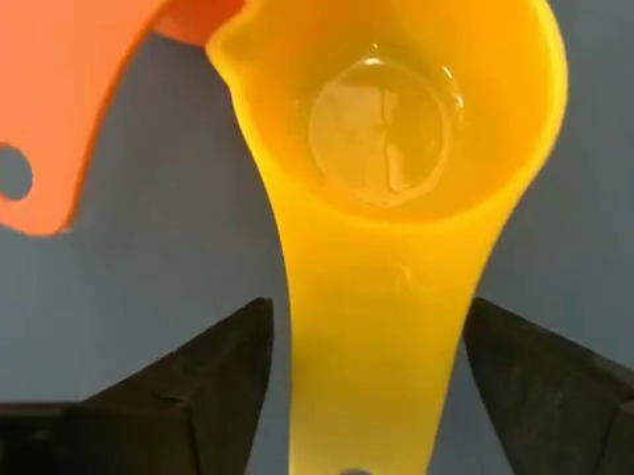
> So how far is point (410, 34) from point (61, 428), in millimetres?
101 mm
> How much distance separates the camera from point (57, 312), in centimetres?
13.0 cm
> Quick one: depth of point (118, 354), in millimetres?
129 mm
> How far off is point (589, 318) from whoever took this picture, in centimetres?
13.6 cm
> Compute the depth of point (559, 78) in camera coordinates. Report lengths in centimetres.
7.7 cm
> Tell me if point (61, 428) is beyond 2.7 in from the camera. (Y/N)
N
